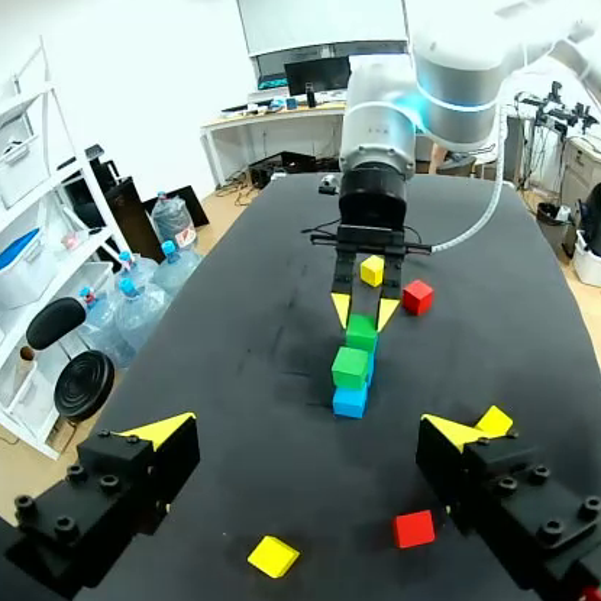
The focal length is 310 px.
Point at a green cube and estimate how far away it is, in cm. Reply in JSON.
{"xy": [352, 362], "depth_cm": 29.2}
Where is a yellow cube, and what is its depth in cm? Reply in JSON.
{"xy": [271, 555], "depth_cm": 19.3}
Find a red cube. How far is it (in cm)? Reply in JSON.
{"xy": [413, 526], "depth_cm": 19.4}
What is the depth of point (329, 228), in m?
0.589
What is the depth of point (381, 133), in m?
0.308
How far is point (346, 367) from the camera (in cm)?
28.9
